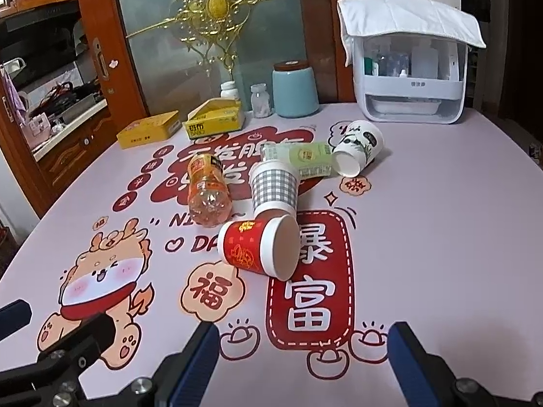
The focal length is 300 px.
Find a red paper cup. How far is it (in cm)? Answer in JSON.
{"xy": [265, 247], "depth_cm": 29.7}
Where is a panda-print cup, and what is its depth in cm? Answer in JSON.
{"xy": [362, 142], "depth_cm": 44.5}
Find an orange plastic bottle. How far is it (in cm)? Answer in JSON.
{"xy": [208, 197], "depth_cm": 38.6}
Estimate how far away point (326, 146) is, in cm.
44.3
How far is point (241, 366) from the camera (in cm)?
26.8
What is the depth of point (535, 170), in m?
0.466
